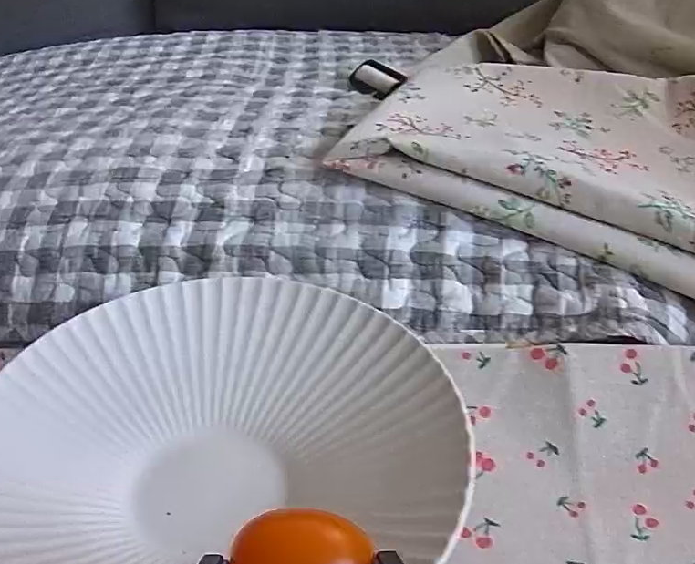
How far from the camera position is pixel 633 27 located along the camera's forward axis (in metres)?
0.535

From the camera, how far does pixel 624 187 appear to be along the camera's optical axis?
359 mm

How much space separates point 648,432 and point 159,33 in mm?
760

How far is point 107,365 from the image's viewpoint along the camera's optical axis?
310mm

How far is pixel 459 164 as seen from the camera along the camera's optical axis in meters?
0.373

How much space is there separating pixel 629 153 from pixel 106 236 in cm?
33.6

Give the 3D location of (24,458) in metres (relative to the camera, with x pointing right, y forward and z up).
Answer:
(-0.139, 0.262, -0.072)

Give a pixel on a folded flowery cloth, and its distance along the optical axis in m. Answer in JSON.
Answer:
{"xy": [621, 159], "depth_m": 0.418}

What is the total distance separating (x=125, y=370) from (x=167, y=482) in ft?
0.203

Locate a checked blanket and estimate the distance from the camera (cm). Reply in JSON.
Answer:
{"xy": [119, 187], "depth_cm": 40.4}

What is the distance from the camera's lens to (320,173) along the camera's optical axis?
1.346 ft

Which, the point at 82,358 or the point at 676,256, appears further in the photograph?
the point at 676,256

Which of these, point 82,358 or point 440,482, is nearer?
point 440,482

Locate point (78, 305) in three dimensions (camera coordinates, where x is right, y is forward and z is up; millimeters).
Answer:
(-151, 363, -10)

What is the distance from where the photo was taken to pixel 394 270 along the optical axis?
35.5 centimetres

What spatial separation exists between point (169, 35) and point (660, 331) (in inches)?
26.31

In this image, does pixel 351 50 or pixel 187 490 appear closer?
pixel 187 490

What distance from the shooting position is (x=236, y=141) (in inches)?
17.81

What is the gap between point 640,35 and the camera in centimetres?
52.8

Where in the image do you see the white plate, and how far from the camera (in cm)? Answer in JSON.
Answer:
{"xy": [83, 415], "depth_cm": 29.1}
